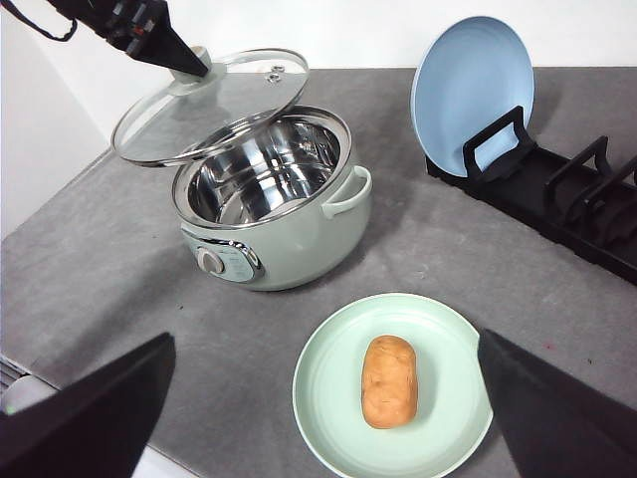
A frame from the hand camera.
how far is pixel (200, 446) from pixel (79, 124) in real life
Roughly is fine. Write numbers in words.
Fifty-eight inches
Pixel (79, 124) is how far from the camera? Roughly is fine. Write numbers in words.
Sixty-two inches
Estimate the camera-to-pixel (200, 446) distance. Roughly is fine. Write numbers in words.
Nineteen inches
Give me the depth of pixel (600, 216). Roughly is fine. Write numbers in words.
Twenty-one inches
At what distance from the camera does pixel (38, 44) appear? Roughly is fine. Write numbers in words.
Fifty-five inches
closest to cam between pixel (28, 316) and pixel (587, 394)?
Pixel (587, 394)
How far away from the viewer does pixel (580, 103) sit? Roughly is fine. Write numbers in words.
Twenty-seven inches
